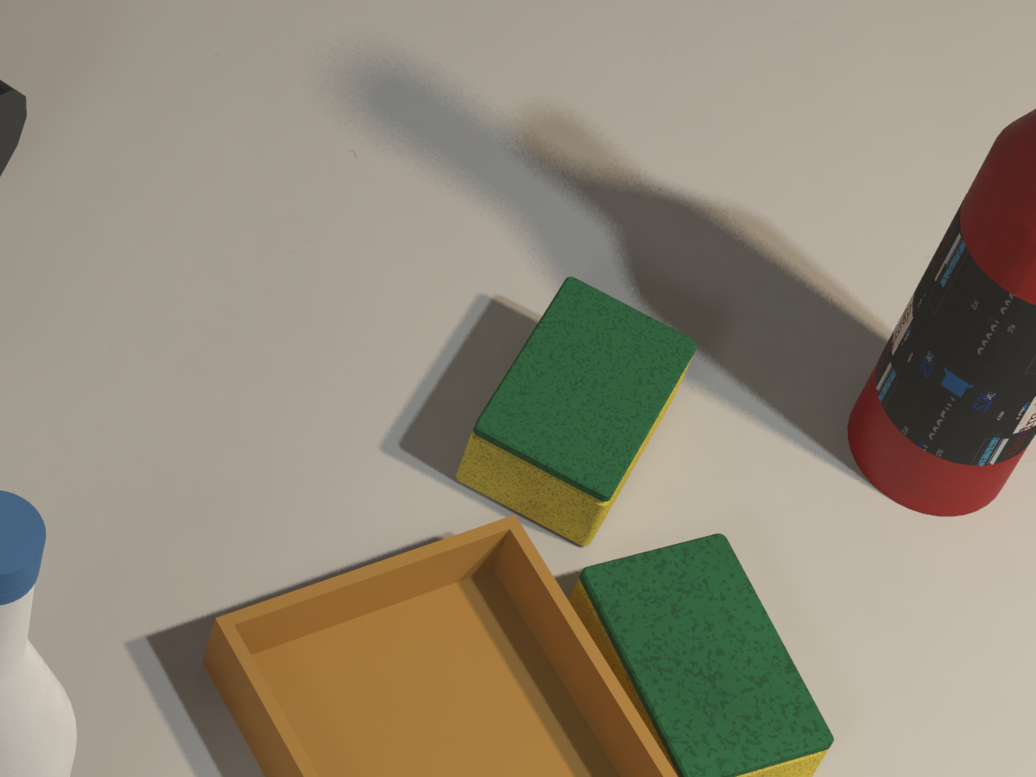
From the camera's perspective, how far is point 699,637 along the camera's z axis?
1301 mm

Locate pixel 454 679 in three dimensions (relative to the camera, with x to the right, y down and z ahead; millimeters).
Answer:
(-26, 119, 1293)

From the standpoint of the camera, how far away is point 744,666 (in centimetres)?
129.7

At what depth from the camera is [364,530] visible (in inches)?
52.40

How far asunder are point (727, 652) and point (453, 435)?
0.161 m

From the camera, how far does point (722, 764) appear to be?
4.154ft

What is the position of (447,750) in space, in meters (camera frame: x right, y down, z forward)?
(-0.028, 0.145, 1.272)

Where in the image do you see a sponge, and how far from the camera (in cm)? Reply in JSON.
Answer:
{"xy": [576, 411], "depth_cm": 134.3}

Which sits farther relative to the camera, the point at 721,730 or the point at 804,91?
the point at 804,91

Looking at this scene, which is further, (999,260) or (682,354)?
(682,354)

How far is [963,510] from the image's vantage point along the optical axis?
1407 mm

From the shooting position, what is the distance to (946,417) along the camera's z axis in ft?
4.447

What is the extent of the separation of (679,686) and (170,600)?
0.688 ft

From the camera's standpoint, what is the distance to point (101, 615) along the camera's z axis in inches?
50.24

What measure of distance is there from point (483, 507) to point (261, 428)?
0.101m

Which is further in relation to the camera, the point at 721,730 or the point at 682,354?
the point at 682,354

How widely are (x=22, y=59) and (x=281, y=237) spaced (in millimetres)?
148

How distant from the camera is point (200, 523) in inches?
51.73
